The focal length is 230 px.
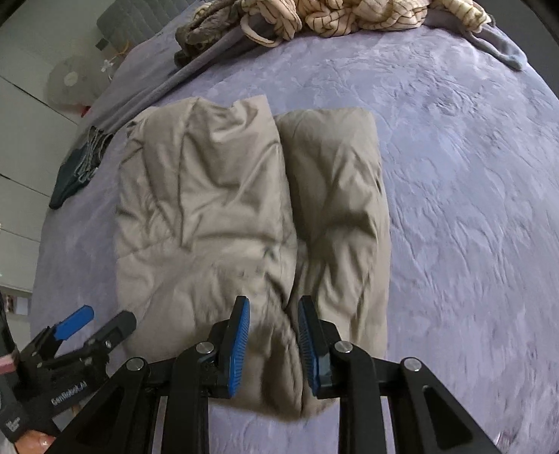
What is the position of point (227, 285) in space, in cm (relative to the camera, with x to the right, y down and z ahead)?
(-3.3, 3.7, 14.1)

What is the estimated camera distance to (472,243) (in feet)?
0.556

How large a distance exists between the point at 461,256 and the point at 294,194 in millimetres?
169

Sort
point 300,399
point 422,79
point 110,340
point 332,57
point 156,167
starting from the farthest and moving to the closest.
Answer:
point 332,57 → point 422,79 → point 156,167 → point 110,340 → point 300,399

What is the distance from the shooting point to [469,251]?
0.169 m

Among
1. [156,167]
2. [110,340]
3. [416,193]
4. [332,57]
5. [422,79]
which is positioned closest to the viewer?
[110,340]

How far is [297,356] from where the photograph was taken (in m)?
0.119

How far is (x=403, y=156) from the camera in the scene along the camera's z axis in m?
0.224

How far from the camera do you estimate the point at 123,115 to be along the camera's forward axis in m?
0.551

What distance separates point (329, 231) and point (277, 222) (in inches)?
1.46

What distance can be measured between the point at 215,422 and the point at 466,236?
0.334m

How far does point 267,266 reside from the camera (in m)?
0.146

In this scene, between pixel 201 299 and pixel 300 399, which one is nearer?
pixel 300 399

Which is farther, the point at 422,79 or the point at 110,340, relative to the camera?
the point at 422,79

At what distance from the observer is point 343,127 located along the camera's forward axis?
15.1 centimetres

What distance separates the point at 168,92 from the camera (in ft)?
1.624

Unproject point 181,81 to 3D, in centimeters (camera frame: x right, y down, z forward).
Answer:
(-24.2, -37.7, 47.2)

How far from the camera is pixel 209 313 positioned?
0.138 meters

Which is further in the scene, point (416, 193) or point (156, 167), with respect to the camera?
point (416, 193)

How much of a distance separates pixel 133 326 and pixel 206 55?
1.767 ft

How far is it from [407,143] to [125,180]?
12.44 inches

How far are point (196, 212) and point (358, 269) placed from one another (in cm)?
11.9

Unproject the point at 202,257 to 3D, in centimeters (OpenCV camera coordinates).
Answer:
(-5.4, 2.1, 15.7)
